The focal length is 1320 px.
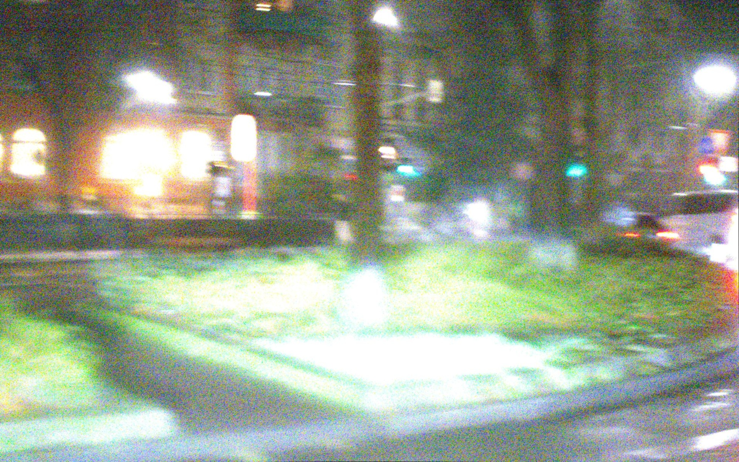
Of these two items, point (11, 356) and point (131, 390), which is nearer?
point (11, 356)

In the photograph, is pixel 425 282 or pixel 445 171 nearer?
pixel 425 282

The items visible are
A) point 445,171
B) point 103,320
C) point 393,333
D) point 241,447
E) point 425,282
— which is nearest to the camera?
point 241,447

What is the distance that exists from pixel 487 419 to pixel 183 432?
2.35 metres

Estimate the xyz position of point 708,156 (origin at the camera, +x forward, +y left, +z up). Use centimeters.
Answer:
(4039, -1046, 213)

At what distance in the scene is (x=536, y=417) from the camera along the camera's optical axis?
31.9 feet

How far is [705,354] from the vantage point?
12.6m

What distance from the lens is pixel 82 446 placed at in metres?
7.58

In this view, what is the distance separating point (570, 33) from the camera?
1787cm

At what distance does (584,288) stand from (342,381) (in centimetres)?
726

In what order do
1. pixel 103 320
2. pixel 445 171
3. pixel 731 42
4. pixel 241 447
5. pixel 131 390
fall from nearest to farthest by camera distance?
pixel 241 447
pixel 131 390
pixel 103 320
pixel 731 42
pixel 445 171

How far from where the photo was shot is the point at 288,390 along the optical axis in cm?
1010

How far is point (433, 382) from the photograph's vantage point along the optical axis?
9742mm

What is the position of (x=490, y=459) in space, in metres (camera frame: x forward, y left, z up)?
(8.27, -0.77, -1.45)

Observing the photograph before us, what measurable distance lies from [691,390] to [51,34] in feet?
173

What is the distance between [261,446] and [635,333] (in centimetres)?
654

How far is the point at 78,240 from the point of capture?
2869 centimetres

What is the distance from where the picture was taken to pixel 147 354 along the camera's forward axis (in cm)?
1218

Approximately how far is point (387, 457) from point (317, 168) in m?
59.1

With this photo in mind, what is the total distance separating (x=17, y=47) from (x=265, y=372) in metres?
52.9

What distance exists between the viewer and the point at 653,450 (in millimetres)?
8428

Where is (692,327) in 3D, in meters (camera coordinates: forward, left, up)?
(13.88, -3.42, -1.06)

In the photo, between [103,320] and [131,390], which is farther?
[103,320]
